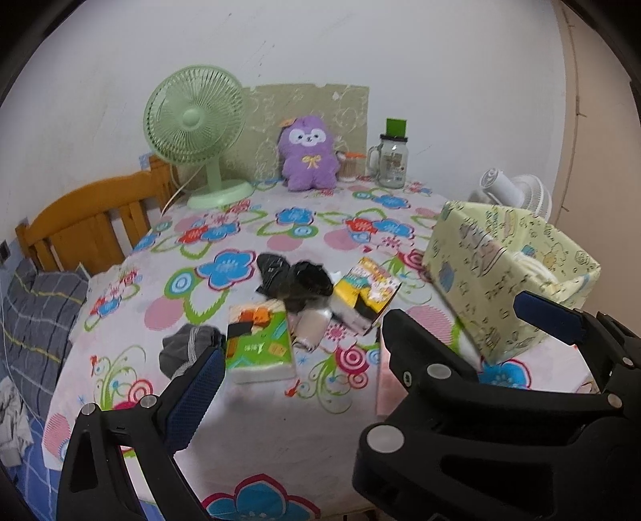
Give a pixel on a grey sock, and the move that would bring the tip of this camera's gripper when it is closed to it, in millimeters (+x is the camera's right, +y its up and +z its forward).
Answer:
(188,349), offset (-104, -19, 36)

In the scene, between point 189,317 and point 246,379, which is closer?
point 246,379

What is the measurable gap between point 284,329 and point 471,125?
0.902 meters

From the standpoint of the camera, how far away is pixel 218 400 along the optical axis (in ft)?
0.551

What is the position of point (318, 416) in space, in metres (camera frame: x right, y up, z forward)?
(-0.004, -0.100, 0.162)

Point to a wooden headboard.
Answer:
(80, 221)

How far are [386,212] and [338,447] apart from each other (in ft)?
1.362

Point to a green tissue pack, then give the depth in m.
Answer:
[259, 343], 0.185 m

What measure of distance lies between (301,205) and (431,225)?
257 millimetres

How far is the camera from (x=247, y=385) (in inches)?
7.13

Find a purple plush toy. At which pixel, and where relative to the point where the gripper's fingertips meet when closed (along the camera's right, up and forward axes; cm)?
(307, 154), offset (-3.5, 32.7, 39.3)

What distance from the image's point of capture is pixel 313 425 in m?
0.156

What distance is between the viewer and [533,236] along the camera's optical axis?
0.265 m

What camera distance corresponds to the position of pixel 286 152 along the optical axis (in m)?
0.538

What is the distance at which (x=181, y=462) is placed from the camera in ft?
0.394

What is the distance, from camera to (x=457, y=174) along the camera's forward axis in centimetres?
73.1

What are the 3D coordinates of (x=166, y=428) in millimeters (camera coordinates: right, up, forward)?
(-50, -47, 56)

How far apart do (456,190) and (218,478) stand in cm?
98.3

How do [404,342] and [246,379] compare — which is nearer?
[404,342]

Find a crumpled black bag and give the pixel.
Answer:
[293, 277]

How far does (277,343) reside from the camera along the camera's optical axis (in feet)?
0.609

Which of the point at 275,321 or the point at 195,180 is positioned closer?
the point at 275,321

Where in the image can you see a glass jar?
(395, 164)
